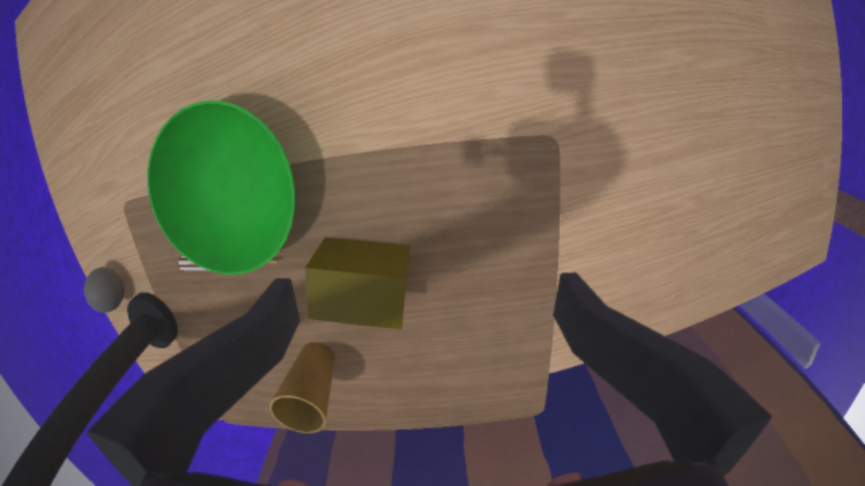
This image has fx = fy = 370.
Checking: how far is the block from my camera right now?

The camera is separated from the block by 12.8 inches.

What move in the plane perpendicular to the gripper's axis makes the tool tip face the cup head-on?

In the wrist camera view, aligning the jaws with the cup takes a move of 5.1 inches left and 8.8 inches down.

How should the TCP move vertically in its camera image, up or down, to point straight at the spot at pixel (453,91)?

From the wrist cam's viewpoint, getting the tool on the spot at pixel (453,91) means going up.

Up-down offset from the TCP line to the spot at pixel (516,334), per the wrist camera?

In tool coordinates, the vertical delta from the gripper's pointing axis to the spot at pixel (516,334) is 8.5 inches down.

